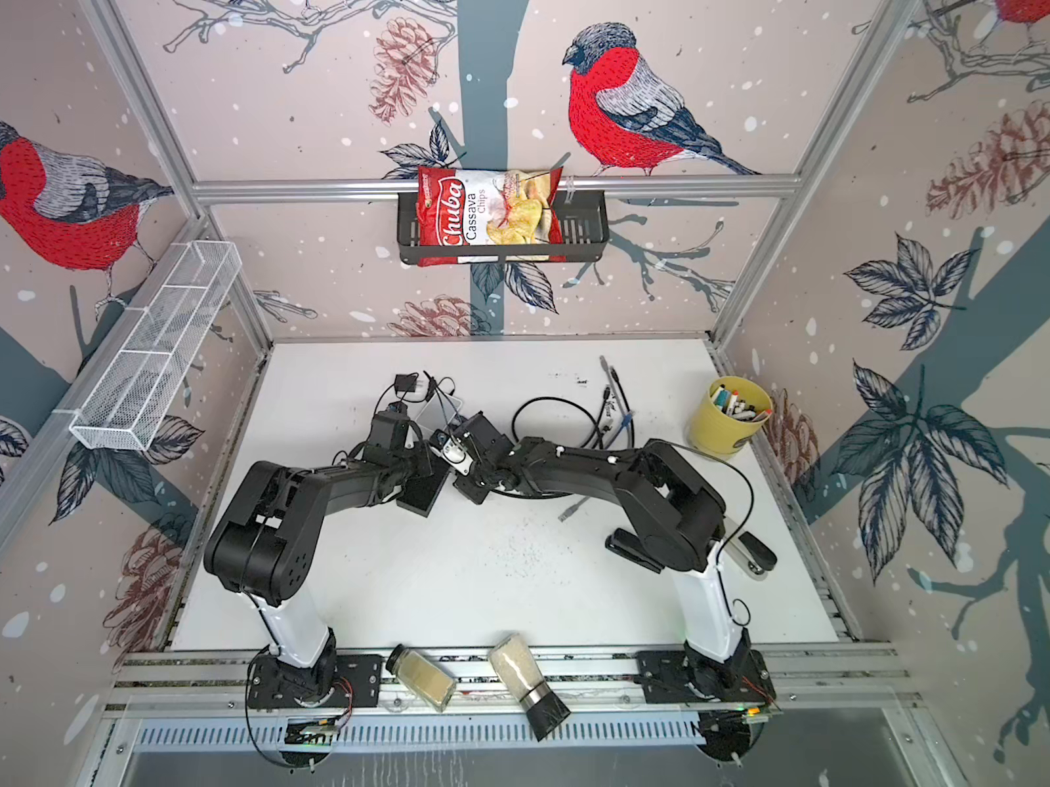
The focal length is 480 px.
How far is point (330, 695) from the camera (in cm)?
72.3
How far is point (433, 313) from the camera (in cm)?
123.7
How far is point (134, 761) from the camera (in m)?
0.690
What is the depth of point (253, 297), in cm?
118.6
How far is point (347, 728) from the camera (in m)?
0.705
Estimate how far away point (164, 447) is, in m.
0.893
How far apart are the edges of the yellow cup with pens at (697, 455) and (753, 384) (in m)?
0.178
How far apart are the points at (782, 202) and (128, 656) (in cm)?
147.4
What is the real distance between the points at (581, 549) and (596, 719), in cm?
25.8
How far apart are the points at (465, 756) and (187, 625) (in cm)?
50.2
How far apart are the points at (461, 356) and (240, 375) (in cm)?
56.2
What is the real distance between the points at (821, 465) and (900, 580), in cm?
22.6
